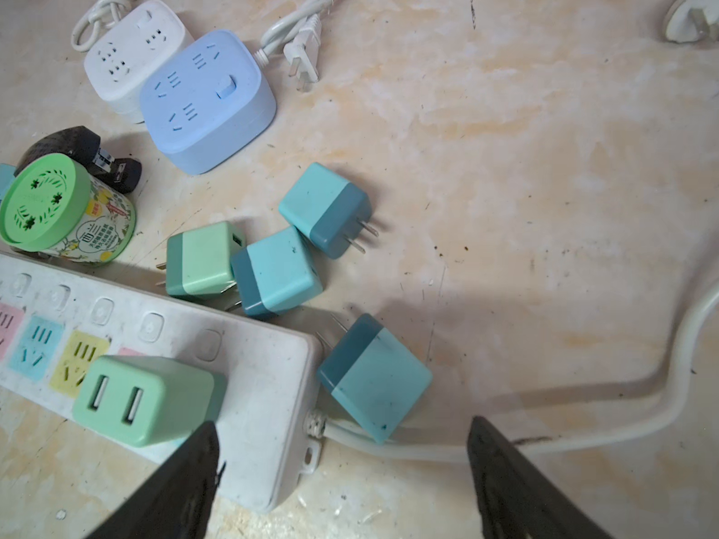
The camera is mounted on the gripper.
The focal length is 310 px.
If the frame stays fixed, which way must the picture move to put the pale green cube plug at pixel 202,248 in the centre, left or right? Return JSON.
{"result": "right"}
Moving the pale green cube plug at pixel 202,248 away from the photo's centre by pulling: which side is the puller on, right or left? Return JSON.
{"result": "left"}
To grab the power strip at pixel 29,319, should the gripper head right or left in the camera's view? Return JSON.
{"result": "left"}
